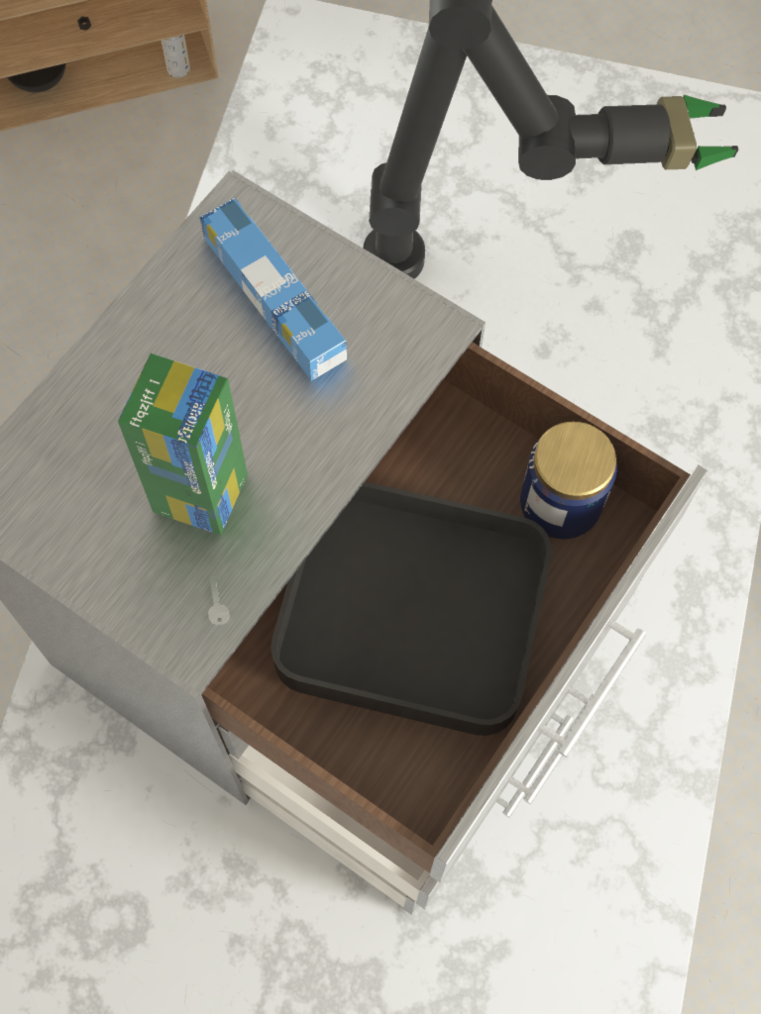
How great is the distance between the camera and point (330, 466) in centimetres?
133.6

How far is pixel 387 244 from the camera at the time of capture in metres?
1.96

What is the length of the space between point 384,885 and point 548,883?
219mm

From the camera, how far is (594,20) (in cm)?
327.9

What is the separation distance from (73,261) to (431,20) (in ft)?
5.44

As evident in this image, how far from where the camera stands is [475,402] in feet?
4.95

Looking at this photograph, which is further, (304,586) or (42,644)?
(42,644)

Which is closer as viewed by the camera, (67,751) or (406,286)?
(406,286)

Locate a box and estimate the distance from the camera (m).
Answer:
(185,443), 1.126 m

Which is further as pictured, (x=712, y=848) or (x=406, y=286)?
(x=712, y=848)

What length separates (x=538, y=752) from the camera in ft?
5.81

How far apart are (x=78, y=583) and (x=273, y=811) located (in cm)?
53.9

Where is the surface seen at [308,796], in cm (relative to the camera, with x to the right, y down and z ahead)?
(-8.3, 33.7, 160.8)

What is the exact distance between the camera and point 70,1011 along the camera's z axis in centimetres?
165.0

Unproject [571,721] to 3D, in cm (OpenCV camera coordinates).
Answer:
(23.6, 26.5, 171.3)

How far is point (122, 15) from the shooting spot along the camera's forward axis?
3060 millimetres

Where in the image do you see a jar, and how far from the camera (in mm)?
(569, 479), 1347 mm

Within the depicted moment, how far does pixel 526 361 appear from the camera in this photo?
1986 mm

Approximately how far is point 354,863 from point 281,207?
764 mm
